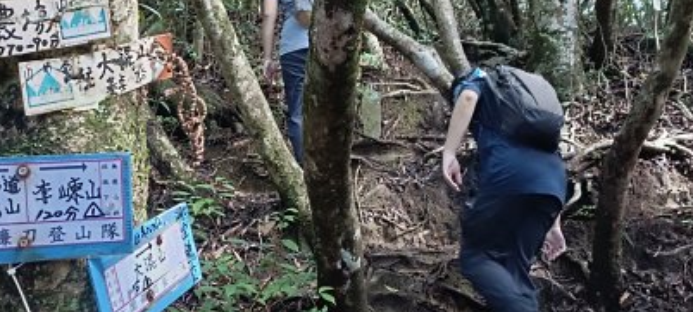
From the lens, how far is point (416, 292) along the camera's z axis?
4.46m

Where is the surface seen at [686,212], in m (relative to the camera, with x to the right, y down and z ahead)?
(2.20, 0.37, 5.17)

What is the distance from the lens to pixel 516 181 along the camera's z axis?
137 inches

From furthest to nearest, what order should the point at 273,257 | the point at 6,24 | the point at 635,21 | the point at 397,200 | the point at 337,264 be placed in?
1. the point at 635,21
2. the point at 397,200
3. the point at 273,257
4. the point at 337,264
5. the point at 6,24

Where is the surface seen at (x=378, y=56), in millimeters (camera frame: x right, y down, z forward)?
(293, -936, 7221)

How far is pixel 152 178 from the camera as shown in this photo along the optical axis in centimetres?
501

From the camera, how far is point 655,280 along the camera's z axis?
4762mm

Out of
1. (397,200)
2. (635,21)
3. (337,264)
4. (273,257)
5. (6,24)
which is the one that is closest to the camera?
(6,24)

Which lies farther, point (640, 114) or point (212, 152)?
point (212, 152)

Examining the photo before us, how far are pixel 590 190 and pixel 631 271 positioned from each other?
611 mm

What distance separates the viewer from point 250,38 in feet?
25.3

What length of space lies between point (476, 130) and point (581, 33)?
395 centimetres

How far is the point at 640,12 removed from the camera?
9.69 meters

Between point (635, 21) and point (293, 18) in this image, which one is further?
point (635, 21)

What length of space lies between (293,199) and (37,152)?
271 centimetres

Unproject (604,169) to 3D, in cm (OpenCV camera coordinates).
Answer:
(139, 8, 428)

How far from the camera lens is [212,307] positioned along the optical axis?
3.49 metres

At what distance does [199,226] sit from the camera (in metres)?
4.67

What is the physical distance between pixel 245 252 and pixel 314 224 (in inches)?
53.6

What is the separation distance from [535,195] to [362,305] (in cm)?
94

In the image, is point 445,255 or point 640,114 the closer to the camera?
point 640,114

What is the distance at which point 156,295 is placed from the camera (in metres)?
2.14

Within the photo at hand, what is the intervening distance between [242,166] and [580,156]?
240cm
